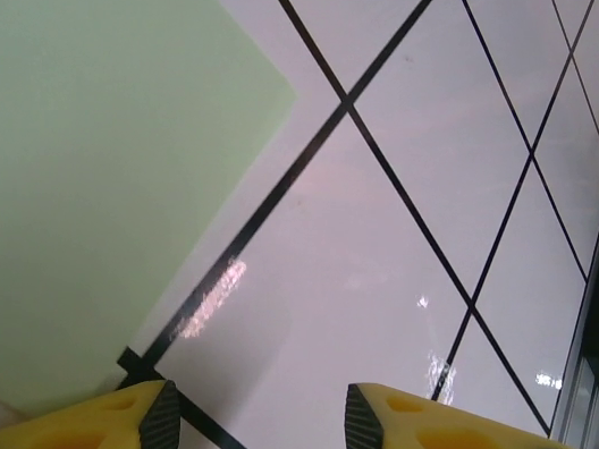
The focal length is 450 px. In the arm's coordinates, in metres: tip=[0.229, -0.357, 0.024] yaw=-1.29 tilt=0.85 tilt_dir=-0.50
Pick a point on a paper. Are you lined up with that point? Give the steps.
Paper: pixel (66, 181)
Going straight down, the gripper lands at: (217, 388)
Offset right in the image ≈ -0.036 m
Offset up in the image ≈ 0.045 m
Image right, in the arm's axes = (cos(yaw), sin(yaw)) = (cos(-1.29), sin(-1.29)) = (0.277, -0.961)
Image up, in the arm's axes = (-sin(yaw), cos(yaw)) = (0.961, 0.277)
Move = offset right · image right + offset up · image up = -0.036 · (0.277, -0.961) + 0.045 · (0.961, 0.277) = (0.033, 0.047) m
Target = tip + move = (0.229, -0.357) + (0.033, 0.047) = (0.262, -0.310) m
Length of the move = √(0.033² + 0.047²) = 0.057 m
Lined up (within 0.02 m)? 0.057 ≥ 0.02, so no
